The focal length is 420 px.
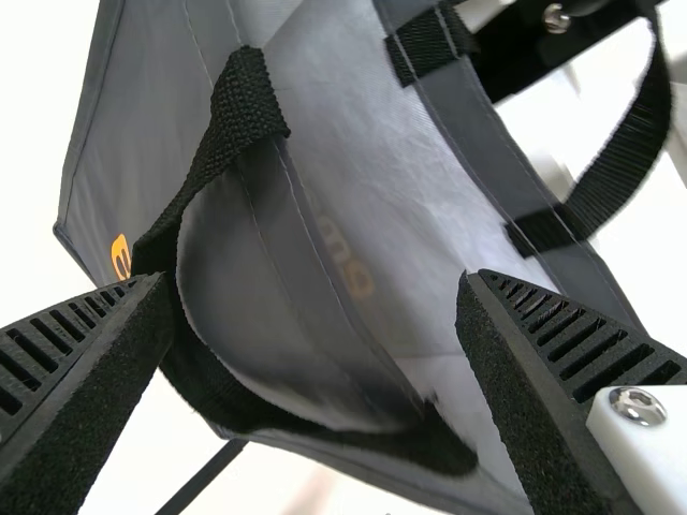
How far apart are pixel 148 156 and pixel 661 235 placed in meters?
0.38

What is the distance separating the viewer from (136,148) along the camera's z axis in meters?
0.21

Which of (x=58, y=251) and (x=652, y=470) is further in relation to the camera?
(x=58, y=251)

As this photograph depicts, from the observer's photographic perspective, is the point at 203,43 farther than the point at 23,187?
No

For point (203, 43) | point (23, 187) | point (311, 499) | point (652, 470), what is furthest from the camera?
point (311, 499)

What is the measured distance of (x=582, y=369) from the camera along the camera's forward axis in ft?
0.24

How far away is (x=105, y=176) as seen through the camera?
0.26 metres

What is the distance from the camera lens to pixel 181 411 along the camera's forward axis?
17.73 inches

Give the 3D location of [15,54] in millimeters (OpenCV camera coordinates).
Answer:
(-350, -216, 445)

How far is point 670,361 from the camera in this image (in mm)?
73

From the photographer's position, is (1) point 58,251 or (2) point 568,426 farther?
(1) point 58,251

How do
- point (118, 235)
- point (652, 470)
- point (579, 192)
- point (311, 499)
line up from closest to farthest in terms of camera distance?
point (652, 470)
point (579, 192)
point (118, 235)
point (311, 499)

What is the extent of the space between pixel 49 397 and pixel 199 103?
0.12 meters

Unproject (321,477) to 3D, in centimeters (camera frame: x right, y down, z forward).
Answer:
(-2.8, 27.8, 52.6)

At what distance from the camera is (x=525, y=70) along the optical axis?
0.677 ft

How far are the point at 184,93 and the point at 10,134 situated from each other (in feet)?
1.27

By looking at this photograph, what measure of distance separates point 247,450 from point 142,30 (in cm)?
44.3

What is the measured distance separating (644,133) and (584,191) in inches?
1.36

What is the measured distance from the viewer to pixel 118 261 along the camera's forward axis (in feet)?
0.90

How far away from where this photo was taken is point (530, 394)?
7.2 centimetres

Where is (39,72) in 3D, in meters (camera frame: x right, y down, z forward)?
(-0.332, -0.201, 0.453)

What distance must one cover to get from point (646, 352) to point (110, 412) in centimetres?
10.3

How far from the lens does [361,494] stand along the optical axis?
21.78 inches
